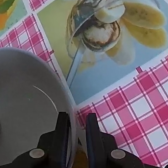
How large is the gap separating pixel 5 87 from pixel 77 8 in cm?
10.3

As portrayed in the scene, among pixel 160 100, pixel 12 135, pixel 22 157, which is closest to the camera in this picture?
pixel 22 157

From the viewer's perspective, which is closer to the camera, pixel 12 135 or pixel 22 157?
pixel 22 157

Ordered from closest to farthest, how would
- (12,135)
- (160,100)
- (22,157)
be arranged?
(22,157) → (160,100) → (12,135)

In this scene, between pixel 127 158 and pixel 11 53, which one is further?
pixel 11 53

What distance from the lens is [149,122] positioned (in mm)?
128

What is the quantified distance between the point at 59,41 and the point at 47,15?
0.04 m

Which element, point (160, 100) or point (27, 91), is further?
point (27, 91)

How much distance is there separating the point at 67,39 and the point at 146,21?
2.94 inches

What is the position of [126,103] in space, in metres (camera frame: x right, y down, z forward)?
(0.032, 0.015, 0.138)

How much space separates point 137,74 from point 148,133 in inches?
1.79

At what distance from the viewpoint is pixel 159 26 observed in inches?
5.52

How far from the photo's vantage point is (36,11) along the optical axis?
197 mm

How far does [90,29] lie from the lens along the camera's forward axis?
0.16m

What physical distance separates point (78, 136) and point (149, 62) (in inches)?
3.16

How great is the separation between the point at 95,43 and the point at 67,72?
35 millimetres

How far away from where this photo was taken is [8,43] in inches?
8.02

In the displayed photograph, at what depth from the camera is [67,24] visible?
0.18 m

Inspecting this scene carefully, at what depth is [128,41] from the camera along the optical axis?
0.15 meters

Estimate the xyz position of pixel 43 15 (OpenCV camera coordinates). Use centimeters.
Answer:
(-4.4, -7.4, 19.1)

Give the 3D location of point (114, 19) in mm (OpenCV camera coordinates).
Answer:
(27, -57, 158)

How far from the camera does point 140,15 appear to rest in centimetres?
14.9

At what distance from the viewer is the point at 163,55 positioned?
13.4 cm
